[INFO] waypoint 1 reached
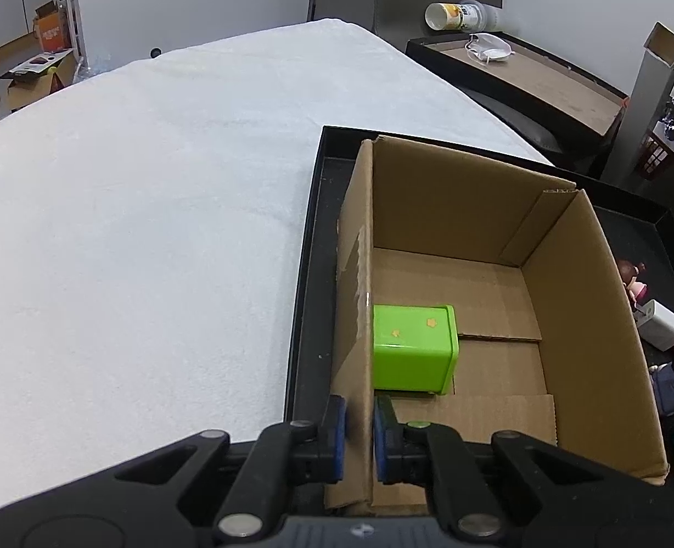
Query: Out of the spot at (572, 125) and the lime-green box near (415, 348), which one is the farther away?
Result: The spot at (572, 125)
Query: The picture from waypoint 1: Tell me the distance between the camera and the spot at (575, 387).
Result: Around 0.213 m
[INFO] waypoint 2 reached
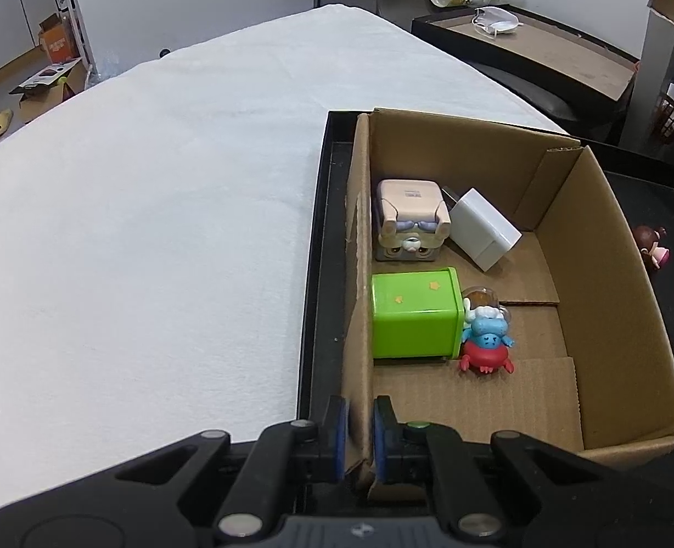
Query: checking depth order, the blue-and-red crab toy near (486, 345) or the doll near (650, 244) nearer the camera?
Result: The blue-and-red crab toy
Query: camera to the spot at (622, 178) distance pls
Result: Around 0.355 m
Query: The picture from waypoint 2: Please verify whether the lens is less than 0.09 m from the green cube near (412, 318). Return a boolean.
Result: False
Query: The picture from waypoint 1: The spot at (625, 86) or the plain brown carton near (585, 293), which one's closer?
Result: The plain brown carton near (585, 293)
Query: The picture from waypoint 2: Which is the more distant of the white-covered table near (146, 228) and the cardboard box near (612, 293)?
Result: The white-covered table
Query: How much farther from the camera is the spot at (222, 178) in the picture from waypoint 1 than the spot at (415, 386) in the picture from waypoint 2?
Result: 0.127 m
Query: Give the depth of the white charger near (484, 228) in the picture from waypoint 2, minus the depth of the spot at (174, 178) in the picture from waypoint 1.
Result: -0.095 m
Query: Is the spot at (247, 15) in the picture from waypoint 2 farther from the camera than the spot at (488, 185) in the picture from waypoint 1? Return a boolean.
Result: True
